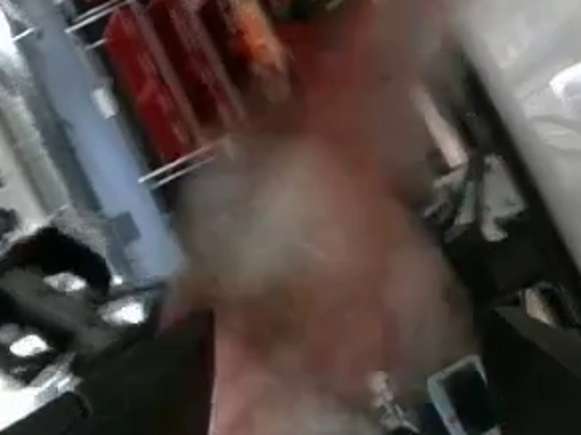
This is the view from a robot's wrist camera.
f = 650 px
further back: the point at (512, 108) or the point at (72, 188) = The point at (72, 188)
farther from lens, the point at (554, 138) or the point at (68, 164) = The point at (68, 164)
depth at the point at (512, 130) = 0.5 metres
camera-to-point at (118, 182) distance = 4.4 metres
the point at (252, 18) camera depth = 2.8 metres
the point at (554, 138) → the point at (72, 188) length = 4.3 metres
